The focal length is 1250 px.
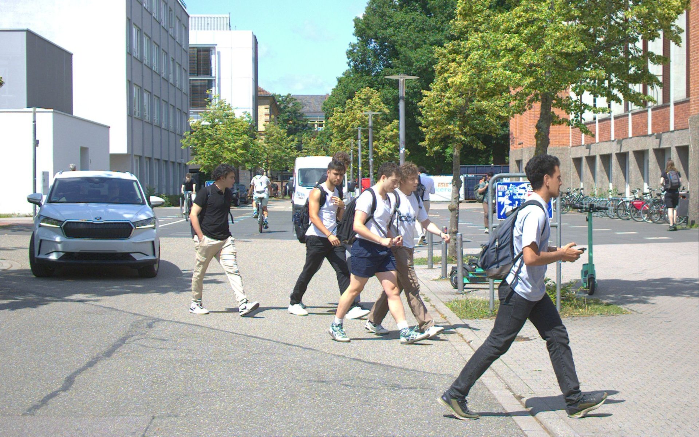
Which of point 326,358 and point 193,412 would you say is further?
point 326,358

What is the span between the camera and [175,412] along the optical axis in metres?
8.47

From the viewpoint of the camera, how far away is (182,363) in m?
10.7

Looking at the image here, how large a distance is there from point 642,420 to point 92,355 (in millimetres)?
5064

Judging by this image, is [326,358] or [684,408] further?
[326,358]

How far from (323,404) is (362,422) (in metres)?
0.60

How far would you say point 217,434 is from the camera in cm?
781

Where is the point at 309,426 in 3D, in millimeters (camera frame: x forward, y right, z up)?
(8050, -245, -1360)

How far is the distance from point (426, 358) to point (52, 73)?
161ft

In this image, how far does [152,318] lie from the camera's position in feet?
47.0

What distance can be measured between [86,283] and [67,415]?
10.4 meters

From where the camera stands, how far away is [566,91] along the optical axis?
44.3ft

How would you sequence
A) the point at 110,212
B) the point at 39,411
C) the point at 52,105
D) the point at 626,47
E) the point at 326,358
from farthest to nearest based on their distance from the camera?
the point at 52,105, the point at 110,212, the point at 626,47, the point at 326,358, the point at 39,411

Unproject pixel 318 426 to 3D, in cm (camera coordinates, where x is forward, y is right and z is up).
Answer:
(808, -19, -137)

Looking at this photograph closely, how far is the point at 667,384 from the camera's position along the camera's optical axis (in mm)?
9863

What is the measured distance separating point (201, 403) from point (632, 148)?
44558 millimetres

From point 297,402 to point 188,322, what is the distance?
17.0 feet

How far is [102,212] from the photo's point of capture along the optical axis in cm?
1876

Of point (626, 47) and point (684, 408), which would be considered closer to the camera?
point (684, 408)

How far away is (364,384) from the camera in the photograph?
985cm

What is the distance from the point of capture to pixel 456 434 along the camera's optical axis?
788cm

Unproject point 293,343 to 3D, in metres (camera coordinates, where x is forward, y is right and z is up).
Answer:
(12.32, -0.53, -1.27)

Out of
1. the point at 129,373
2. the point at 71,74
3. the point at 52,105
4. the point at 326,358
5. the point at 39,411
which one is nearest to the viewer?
the point at 39,411
